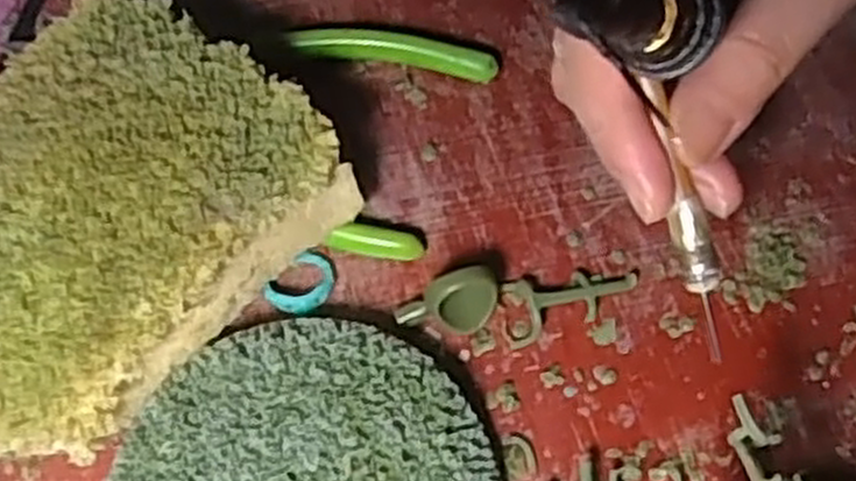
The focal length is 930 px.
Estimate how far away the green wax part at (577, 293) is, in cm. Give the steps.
Opposite edges: (503, 302), (637, 283)
Real span: about 4.3 cm
Span in pixels = sqrt((637 - 503)^2 + (302 - 283)^2) = 135 px
Distance = focal length * real span / span in pixels = 930 * 4.3 / 135 = 29.6 cm
